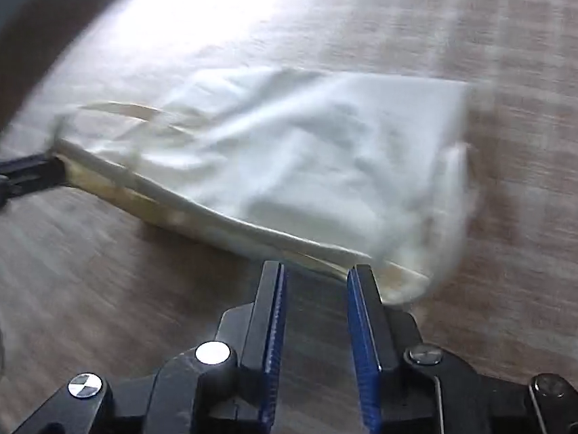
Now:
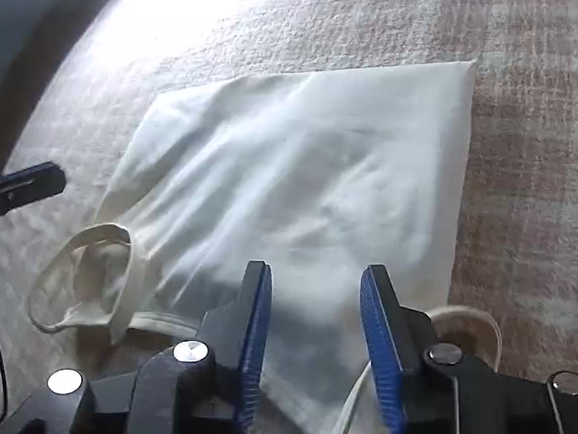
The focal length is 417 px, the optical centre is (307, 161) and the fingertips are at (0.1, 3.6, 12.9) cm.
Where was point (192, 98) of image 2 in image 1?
[242, 77]
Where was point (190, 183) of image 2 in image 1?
[234, 145]
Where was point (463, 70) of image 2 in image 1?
[463, 88]
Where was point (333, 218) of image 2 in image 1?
[350, 189]
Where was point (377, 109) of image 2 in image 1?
[397, 107]
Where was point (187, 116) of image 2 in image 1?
[239, 89]
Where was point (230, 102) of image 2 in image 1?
[276, 85]
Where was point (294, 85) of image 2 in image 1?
[333, 80]
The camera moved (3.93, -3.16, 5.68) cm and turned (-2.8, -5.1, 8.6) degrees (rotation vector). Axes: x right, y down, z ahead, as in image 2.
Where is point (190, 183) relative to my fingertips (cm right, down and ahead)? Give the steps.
In image 1: (234, 145)
Lens distortion: small
Corrected for the turn = (234, 145) rotated by (2.8, 5.1, -8.6) degrees = (268, 133)
Shift in x = 268 − 190 = 78 px
Pixels from centre = 268 − 307 = -39 px
Depth = (focal length × move right − pixels from centre × move ahead) / shift = (417 × 3.93 − (-39) × 5.68) / 78 = (1638.81 − (-221.52)) / 78 = 1860.33 / 78 = 23.9 cm
Right of the camera ≈ -6.9 cm
Down from the camera ≈ 1.3 cm
From the fingertips = (right, down, depth) − fingertips = (-6.9, 1.3, 23.9) − (0.1, 3.6, 12.9) = (-7.0, -2.3, 11.0) cm
Between the fingers? no
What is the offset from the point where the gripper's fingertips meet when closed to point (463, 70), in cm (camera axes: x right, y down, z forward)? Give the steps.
In image 1: (463, 88)
Lens distortion: large, but it mostly cancels out here
Corrected for the turn = (463, 88) rotated by (2.8, 5.1, -8.6) degrees = (494, 37)
Shift in y = 37 − 70 = -33 px
Pixels from centre = 37 − 161 = -124 px
Depth = (focal length × move down − pixels from centre × move ahead) / shift = (417 × (-3.16) − (-124) × 5.68) / (-33) = (-1317.72 − (-704.32)) / (-33) = -613.4 / (-33) = 18.6 cm
Right of the camera ≈ 7.5 cm
Down from the camera ≈ -4.4 cm
From the fingertips = (right, down, depth) − fingertips = (7.5, -4.4, 18.6) − (0.1, 3.6, 12.9) = (7.4, -8.0, 5.7) cm
Between the fingers? no
